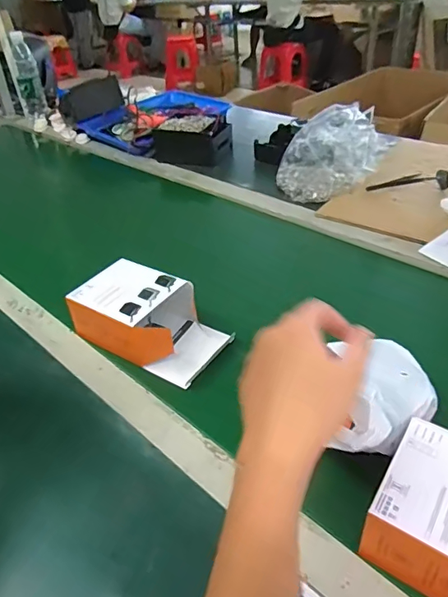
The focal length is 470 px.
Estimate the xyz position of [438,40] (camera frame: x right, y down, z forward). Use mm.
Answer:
(789, -951, 1733)

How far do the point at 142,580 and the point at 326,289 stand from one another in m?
0.55

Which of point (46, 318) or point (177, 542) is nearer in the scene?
point (177, 542)

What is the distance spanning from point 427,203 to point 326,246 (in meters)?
0.19

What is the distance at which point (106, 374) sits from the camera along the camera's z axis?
0.53 metres

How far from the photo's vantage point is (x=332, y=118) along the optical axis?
85.7 cm

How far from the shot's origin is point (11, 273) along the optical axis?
167.2 cm

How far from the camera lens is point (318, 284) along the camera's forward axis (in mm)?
798

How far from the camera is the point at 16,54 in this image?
4.150ft

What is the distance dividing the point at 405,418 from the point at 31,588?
31.7cm

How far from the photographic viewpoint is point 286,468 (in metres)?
0.24

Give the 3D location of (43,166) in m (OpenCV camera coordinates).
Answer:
(-0.596, -0.437, 1.520)

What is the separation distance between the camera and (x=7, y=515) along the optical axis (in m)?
0.40

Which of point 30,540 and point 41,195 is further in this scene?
point 41,195

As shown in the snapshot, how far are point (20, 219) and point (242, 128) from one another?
97.2cm

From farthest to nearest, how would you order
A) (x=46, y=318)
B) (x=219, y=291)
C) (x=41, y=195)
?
(x=41, y=195)
(x=219, y=291)
(x=46, y=318)

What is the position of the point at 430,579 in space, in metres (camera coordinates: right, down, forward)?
(0.140, 0.191, 0.322)

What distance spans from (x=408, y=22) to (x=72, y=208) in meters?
1.81

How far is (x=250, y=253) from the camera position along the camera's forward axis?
902 millimetres

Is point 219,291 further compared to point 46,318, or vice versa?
point 219,291

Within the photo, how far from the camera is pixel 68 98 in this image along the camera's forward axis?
113.3 centimetres

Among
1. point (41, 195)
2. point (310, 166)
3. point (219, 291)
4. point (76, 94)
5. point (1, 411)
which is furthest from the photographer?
point (41, 195)

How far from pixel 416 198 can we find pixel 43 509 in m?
0.72
